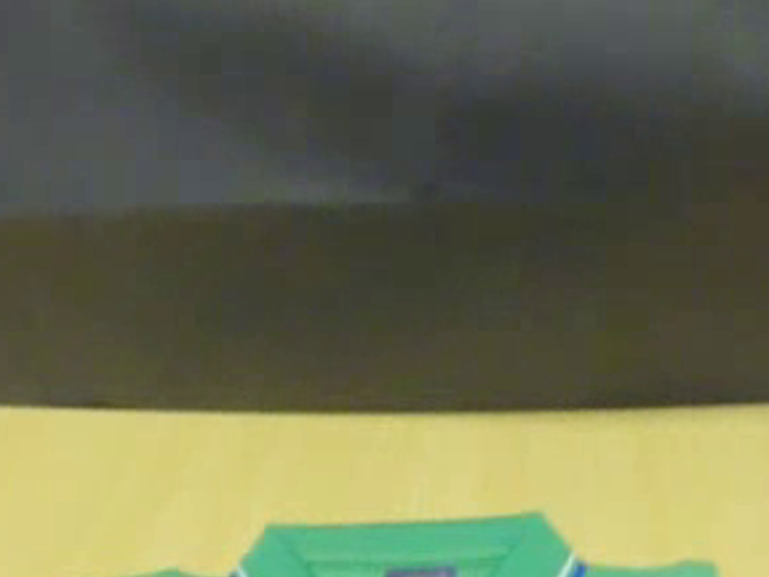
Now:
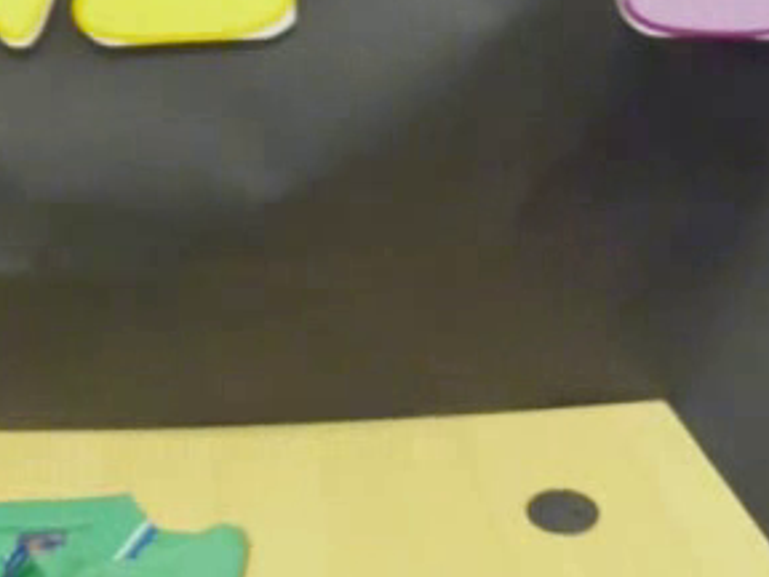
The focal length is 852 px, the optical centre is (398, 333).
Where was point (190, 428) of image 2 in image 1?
[608, 414]
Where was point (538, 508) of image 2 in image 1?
out of view
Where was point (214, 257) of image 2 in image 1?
[692, 189]
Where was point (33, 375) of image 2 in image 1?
[403, 344]
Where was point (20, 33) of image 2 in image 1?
out of view
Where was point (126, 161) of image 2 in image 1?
[577, 46]
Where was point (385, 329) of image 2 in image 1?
out of view
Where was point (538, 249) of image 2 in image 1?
out of view
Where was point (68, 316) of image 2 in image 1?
[467, 266]
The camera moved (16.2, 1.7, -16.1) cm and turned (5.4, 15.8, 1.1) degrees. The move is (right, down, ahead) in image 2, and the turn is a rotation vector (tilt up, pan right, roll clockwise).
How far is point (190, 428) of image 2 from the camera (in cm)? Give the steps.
Same point in image 1: (608, 414)
Lens distortion: too large to triangulate
Depth by eye ≈ 70.1 cm
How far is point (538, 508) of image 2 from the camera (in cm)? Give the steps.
Same point in image 1: out of view, so can't triangulate
Depth by eye ≈ 60.4 cm
